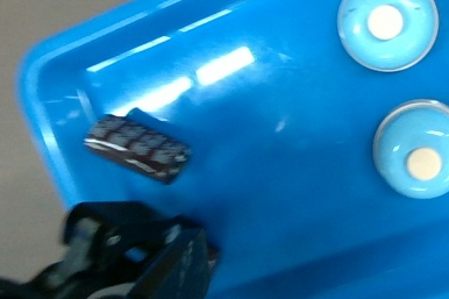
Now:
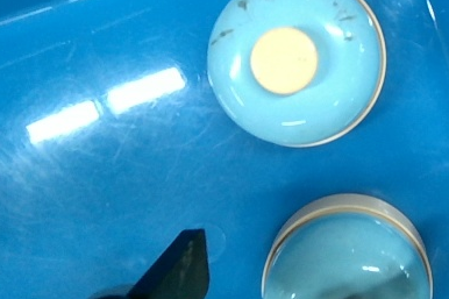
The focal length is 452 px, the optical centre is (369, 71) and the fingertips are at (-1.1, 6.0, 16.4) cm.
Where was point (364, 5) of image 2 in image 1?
out of view
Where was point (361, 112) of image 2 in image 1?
[424, 50]
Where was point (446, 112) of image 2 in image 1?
out of view
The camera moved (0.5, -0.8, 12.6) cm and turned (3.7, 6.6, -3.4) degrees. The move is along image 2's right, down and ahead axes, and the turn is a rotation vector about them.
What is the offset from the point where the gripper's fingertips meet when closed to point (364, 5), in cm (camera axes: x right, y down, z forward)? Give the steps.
In image 1: out of view, so can't triangulate
Depth ≈ 15.9 cm
Right of the camera = (x − centre x) × depth / focal length = (364 − 369) × 15.9 / 452 = -0.2 cm
Down from the camera = (y − centre y) × depth / focal length = (5 − 71) × 15.9 / 452 = -2.3 cm
From the fingertips = (right, down, depth) − fingertips = (-0.2, -2.3, 15.9) − (-1.1, 6.0, 16.4) = (0.9, -8.3, -0.5) cm
Is that point where the fingertips would close? no
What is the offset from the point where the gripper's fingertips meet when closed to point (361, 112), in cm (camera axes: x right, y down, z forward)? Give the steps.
In image 1: (424, 50)
Lens distortion: small
Corrected for the turn = (424, 50) rotated by (-3.7, -6.6, 3.4) degrees = (372, 81)
Disparity in y = 81 − 112 = -31 px
Pixels from centre = 81 − 71 = 10 px
Depth = (focal length × move down − pixels from centre × move ahead) / disparity = (452 × (-0.8) − 10 × 12.6) / (-31) = (-361.6 − 126) / (-31) = -487.6 / (-31) = 15.7 cm
Right of the camera = (x − centre x) × depth / focal length = (361 − 369) × 15.7 / 452 = -0.3 cm
Down from the camera = (y − centre y) × depth / focal length = (112 − 71) × 15.7 / 452 = 1.4 cm
From the fingertips = (right, down, depth) − fingertips = (-0.3, 1.4, 15.7) − (-1.1, 6.0, 16.4) = (0.8, -4.6, -0.7) cm
Is that point where the fingertips would close? no
